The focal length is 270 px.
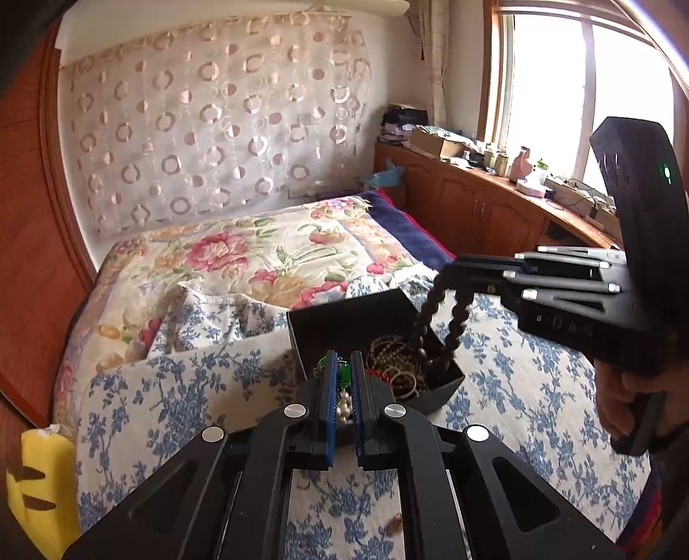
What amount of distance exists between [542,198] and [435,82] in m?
1.21

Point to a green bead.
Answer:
(343,371)

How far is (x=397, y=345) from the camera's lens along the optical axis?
28.1 centimetres

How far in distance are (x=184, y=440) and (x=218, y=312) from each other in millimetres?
546

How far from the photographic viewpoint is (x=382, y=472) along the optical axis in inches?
7.46

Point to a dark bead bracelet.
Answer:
(439,327)

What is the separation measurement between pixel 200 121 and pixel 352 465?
6.469ft

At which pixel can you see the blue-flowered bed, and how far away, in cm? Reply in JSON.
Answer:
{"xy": [517, 388], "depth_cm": 24.8}

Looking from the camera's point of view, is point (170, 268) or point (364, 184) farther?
point (364, 184)

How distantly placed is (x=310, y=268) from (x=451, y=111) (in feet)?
5.90

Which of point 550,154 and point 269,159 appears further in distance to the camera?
point 269,159

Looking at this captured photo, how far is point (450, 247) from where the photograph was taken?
161.6 cm

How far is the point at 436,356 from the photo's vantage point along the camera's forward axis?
0.24 metres

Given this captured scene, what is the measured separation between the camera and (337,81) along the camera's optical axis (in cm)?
149.4

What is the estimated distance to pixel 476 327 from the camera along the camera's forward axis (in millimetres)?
323

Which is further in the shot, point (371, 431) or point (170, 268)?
point (170, 268)

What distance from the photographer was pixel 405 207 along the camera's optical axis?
188.0 cm

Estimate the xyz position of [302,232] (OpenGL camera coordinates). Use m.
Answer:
(-0.178, 0.259, -1.108)

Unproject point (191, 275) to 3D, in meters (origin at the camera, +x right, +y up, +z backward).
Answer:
(-0.557, 0.064, -0.852)

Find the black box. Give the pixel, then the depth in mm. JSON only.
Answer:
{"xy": [345, 318], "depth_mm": 278}

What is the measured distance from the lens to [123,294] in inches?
27.39
